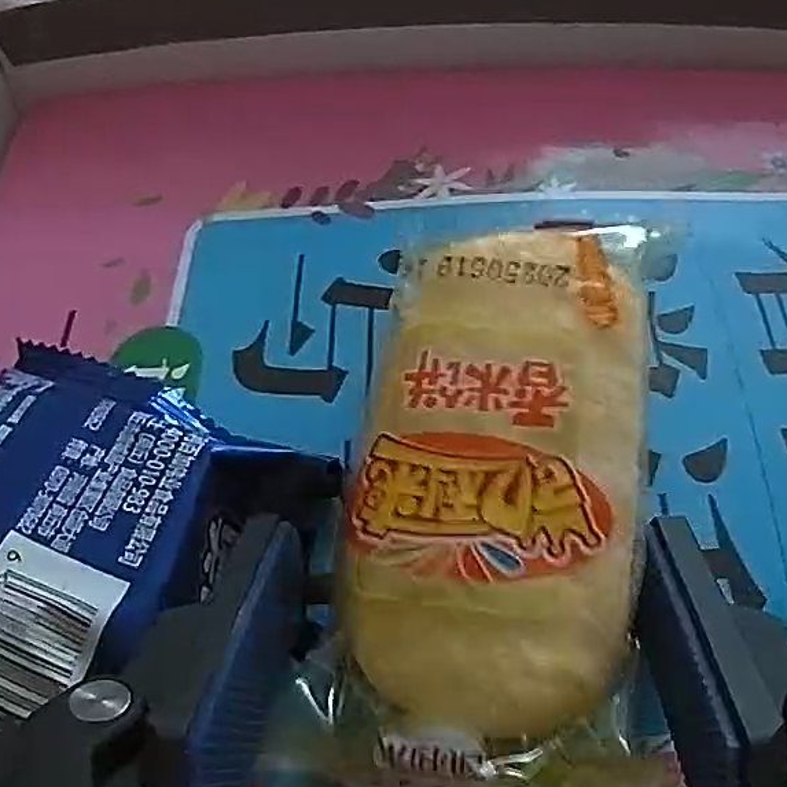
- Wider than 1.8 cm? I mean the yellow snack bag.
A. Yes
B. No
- A
